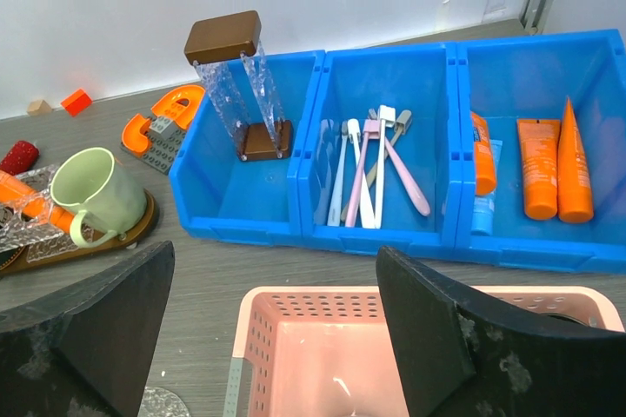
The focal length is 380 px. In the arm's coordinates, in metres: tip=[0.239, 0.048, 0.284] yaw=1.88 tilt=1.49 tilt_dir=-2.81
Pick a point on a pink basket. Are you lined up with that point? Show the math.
Pink basket: at (314, 368)
Where the gripper would land if lowered vertically: (347, 380)
Error right in the image: about -0.032 m
Error up in the image: about 0.012 m
Image right, in the arm's axes = (cos(yaw), sin(yaw)) = (cos(1.88), sin(1.88)) = (-0.304, 0.953)
Image up, in the arm's axes = (-sin(yaw), cos(yaw)) = (-0.953, -0.304)
Move = error right * image right + error up * image up = -0.032 * (-0.304, 0.953) + 0.012 * (-0.953, -0.304) = (-0.002, -0.034) m
Target = tip + move = (0.239, 0.048) + (-0.002, -0.034) = (0.237, 0.014) m
Distance to move = sqrt((-0.002)^2 + (-0.034)^2) = 0.034 m
Lined up (within 0.02 m)? 0.034 >= 0.02, so no
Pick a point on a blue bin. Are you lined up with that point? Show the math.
Blue bin: at (522, 74)
Where the gripper would land if lowered vertically: (347, 380)
Error right in the image: about 0.242 m
Error up in the image: about 0.307 m
Image right, in the arm's axes = (cos(yaw), sin(yaw)) = (cos(1.88), sin(1.88)) = (-0.304, 0.953)
Image up, in the arm's axes = (-sin(yaw), cos(yaw)) = (-0.953, -0.304)
Move = error right * image right + error up * image up = 0.242 * (-0.304, 0.953) + 0.307 * (-0.953, -0.304) = (-0.366, 0.137) m
Target = tip + move = (0.239, 0.048) + (-0.366, 0.137) = (-0.127, 0.185) m
Distance to move = sqrt((-0.366)^2 + 0.137^2) = 0.391 m
Lined up (within 0.02 m)? 0.391 >= 0.02, so no
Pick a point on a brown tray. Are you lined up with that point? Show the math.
Brown tray: at (140, 230)
Where the gripper would land if lowered vertically: (347, 380)
Error right in the image: about -0.253 m
Error up in the image: about 0.191 m
Image right, in the arm's axes = (cos(yaw), sin(yaw)) = (cos(1.88), sin(1.88)) = (-0.304, 0.953)
Image up, in the arm's axes = (-sin(yaw), cos(yaw)) = (-0.953, -0.304)
Move = error right * image right + error up * image up = -0.253 * (-0.304, 0.953) + 0.191 * (-0.953, -0.304) = (-0.105, -0.299) m
Target = tip + move = (0.239, 0.048) + (-0.105, -0.299) = (0.134, -0.251) m
Distance to move = sqrt((-0.105)^2 + (-0.299)^2) = 0.317 m
Lined up (within 0.02 m)? 0.317 >= 0.02, so no
